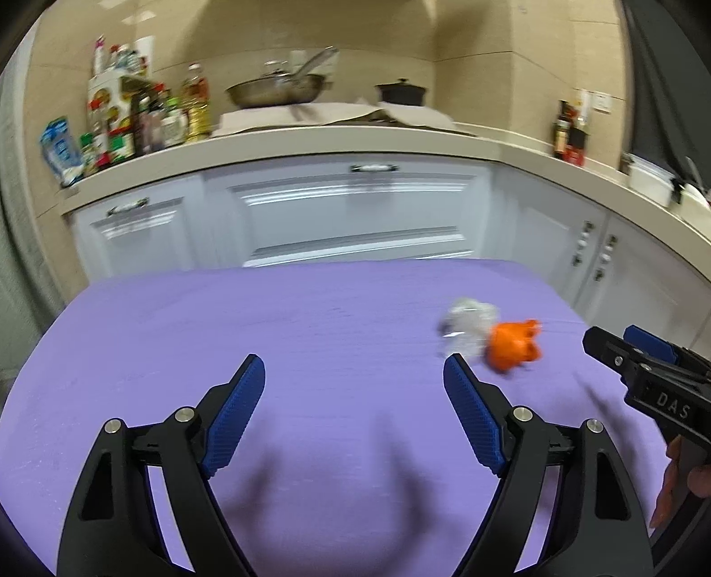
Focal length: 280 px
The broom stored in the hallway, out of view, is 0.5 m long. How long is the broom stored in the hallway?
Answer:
0.5 m
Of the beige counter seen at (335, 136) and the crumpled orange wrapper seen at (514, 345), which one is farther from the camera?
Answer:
The beige counter.
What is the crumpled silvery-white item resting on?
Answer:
It is resting on the purple surface.
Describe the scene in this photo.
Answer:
A gripper with black and blue fingers reaches over a purple surface in a kitchen, where a crumpled orange item and a whitish, shiny one lie close together. Behind it are pale cabinets and a beige counter holding bottles and cookware. A hand and part of another black device show at the right edge.
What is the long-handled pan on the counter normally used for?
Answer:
It is normally used for cooking food on a stove.
